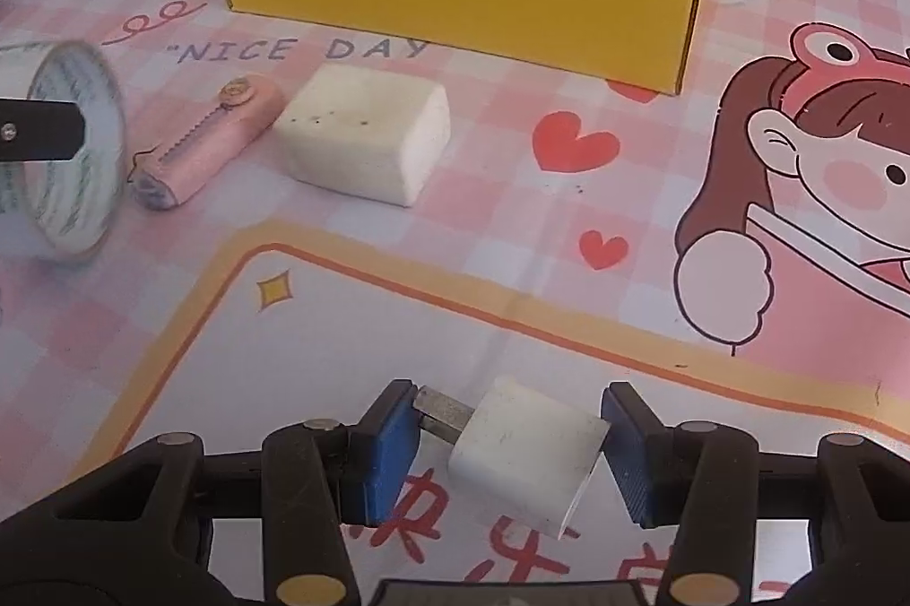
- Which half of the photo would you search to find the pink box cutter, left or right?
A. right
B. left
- B. left
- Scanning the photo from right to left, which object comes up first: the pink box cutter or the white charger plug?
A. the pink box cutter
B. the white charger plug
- B. the white charger plug
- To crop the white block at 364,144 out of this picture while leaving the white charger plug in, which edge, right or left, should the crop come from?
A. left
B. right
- A. left
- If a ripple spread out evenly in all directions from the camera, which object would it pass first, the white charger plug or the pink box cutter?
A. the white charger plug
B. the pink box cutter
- A. the white charger plug
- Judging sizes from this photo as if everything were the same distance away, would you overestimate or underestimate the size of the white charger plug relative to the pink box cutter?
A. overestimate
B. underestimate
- A. overestimate
